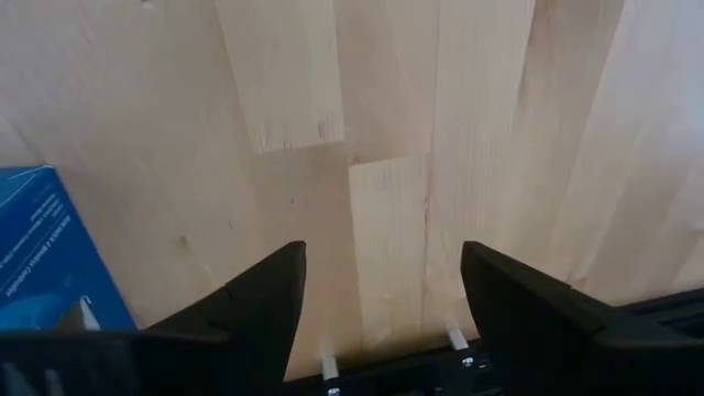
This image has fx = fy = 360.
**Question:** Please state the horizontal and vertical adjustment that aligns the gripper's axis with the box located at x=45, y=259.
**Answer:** The gripper should go 14.1 cm left and 2.1 cm down.

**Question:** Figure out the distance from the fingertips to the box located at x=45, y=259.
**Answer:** That's about 14.7 cm.

